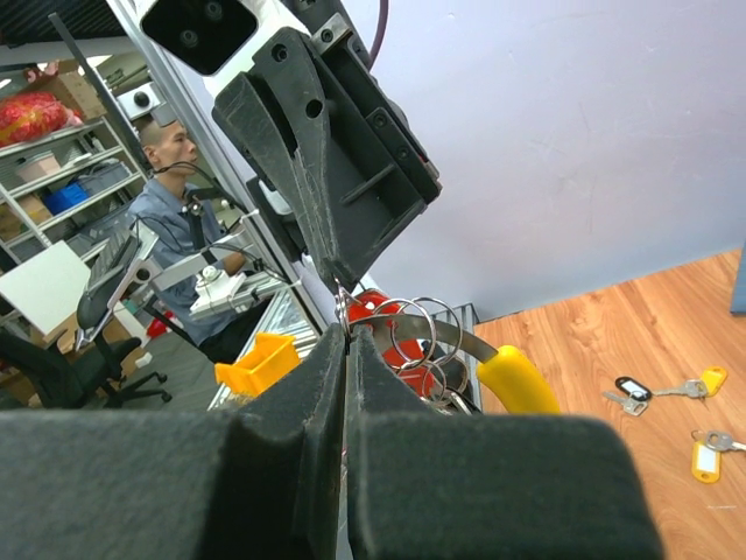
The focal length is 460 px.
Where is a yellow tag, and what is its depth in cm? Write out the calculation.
Location: (705, 460)
Edge pixels: (705, 446), (705, 482)
Span in pixels = 482 - 446 = 36 px
Real span ≈ 3.7 cm
Depth = focal length * real span / span in pixels = 460 * 3.7 / 36 = 47.3 cm
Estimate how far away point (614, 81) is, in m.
0.652
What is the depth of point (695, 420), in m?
0.494
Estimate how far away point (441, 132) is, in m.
0.722
